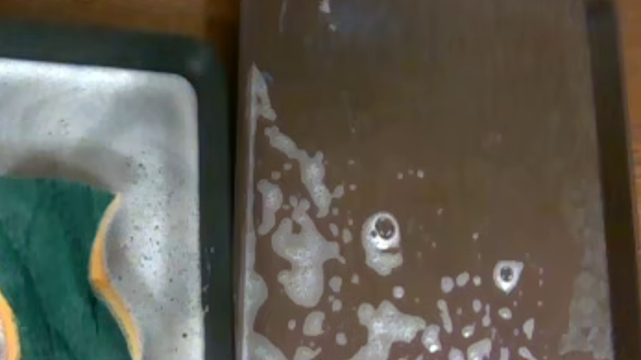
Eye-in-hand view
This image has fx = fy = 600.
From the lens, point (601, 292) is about 46.0 cm away.
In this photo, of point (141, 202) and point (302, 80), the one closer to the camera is point (141, 202).
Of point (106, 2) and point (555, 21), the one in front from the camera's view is point (106, 2).
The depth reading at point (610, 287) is 46.5 cm.
